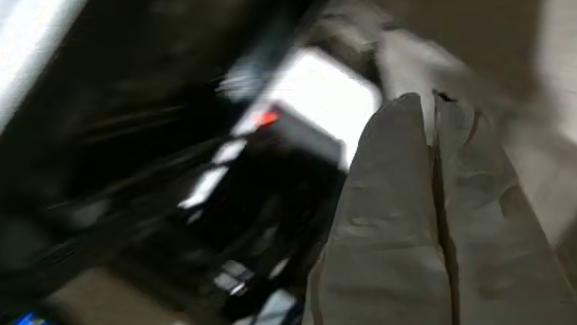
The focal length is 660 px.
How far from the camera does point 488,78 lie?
0.360 m

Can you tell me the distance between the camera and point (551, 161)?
0.367m

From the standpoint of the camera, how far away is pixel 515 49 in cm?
35.3

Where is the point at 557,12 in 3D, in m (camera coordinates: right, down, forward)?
(0.147, -0.081, 0.345)

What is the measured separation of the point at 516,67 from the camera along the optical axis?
0.355 metres

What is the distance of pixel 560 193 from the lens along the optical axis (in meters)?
0.373

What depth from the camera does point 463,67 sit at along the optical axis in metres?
0.361

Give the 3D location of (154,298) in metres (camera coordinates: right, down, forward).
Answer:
(-0.084, 0.087, 0.438)

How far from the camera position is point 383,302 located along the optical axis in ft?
0.276

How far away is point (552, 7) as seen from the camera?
1.132 feet

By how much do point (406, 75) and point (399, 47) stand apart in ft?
0.053

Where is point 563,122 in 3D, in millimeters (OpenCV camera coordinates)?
(154, -22, 356)

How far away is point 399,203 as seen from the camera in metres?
0.099
